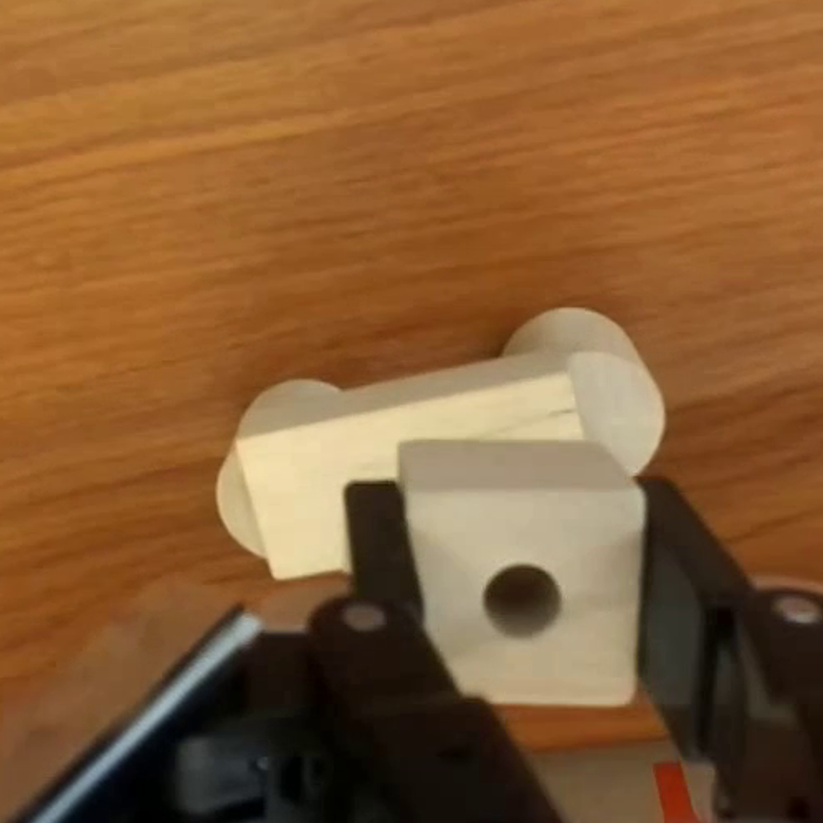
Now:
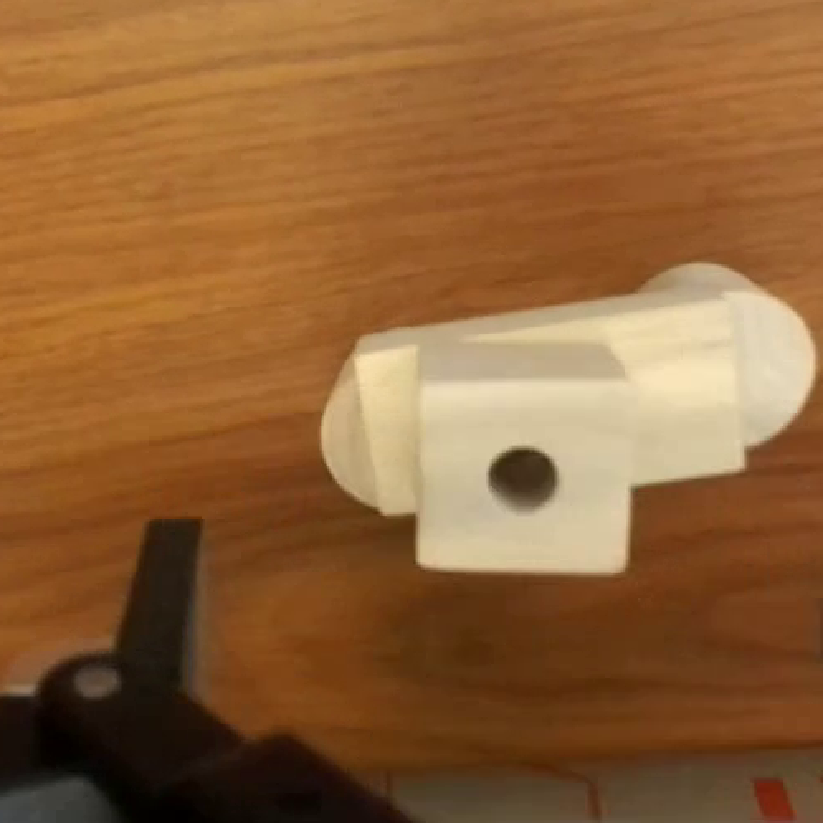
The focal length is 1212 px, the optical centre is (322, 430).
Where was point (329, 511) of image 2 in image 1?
[241, 546]
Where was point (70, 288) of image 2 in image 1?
out of view
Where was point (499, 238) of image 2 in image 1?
[379, 292]
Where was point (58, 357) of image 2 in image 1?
out of view
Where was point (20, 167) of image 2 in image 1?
out of view
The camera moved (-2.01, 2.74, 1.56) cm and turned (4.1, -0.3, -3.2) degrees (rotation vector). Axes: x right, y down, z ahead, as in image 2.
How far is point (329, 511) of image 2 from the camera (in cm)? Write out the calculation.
Same point in image 1: (241, 546)
Lens distortion: small
With the camera's turn undone = (241, 546) rotated by (-4.1, 0.3, 3.2) degrees = (238, 630)
Disparity in y = 630 − 511 = 119 px
Pixels from centre = 630 − 430 = 200 px
Depth = (focal length × move down − pixels from centre × move ahead) ÷ disparity = (1212 × 2.74 − 200 × 1.56) ÷ 119 = (3320.88 − 312) ÷ 119 = 3008.88 ÷ 119 = 25.3 cm
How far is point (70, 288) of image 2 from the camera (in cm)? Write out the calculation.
Same point in image 1: out of view, so can't triangulate
Depth by eye ≈ 24.7 cm
